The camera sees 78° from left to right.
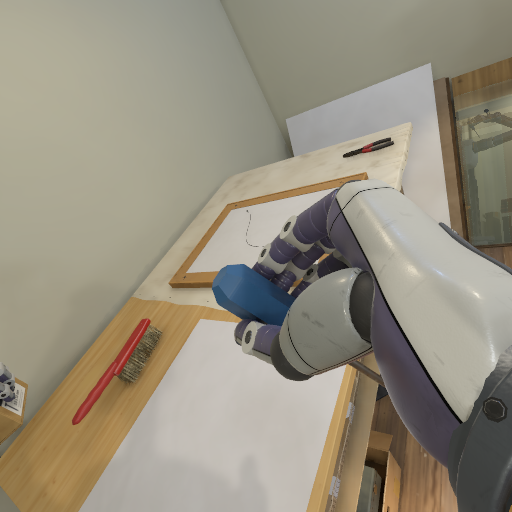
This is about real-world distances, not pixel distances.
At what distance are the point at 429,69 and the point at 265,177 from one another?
982 millimetres

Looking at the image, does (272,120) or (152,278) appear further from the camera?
(272,120)

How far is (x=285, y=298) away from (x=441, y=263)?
11.6cm

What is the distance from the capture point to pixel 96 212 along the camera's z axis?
1096mm

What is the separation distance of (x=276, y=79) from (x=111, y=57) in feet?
3.32

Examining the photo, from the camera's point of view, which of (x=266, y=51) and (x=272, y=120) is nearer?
(x=266, y=51)

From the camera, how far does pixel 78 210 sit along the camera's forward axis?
3.441 ft

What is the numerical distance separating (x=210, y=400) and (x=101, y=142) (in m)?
0.97

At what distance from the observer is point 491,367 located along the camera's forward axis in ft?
0.20

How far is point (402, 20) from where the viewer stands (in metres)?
1.46

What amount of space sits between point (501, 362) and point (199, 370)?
703 mm

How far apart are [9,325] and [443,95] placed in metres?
1.97

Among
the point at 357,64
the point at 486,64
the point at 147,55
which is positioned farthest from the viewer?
the point at 357,64

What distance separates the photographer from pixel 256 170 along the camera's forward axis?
1.47m

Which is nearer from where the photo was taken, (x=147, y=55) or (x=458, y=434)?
(x=458, y=434)

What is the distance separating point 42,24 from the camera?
3.286 feet

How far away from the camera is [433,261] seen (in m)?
0.08

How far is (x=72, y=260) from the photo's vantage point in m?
1.02

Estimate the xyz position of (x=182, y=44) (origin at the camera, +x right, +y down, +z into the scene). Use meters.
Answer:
(-0.342, -0.985, 1.468)

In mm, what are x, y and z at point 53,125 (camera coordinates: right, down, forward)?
(-646, -417, 1006)

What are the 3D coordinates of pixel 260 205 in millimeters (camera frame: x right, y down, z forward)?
(16, -180, 1126)

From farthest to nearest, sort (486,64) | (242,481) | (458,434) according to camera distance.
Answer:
(486,64) → (242,481) → (458,434)

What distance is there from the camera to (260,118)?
1.94 meters
